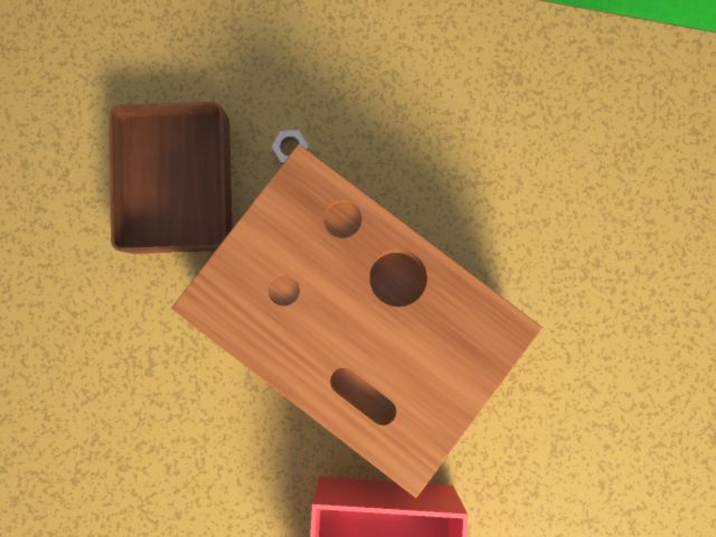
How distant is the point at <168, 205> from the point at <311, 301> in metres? 0.13
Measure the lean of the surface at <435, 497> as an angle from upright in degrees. 0
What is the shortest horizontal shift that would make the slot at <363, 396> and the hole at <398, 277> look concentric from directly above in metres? 0.06
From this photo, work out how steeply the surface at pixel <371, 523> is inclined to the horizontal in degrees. 0
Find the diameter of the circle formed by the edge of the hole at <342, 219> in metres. 0.02
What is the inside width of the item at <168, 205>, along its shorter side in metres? 0.06
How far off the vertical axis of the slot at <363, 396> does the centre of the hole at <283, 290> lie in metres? 0.07
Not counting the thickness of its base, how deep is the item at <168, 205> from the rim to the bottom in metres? 0.02
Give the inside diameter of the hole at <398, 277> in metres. 0.03
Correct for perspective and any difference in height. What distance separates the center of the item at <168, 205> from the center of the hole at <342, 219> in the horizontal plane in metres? 0.11
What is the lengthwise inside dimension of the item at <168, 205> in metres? 0.08
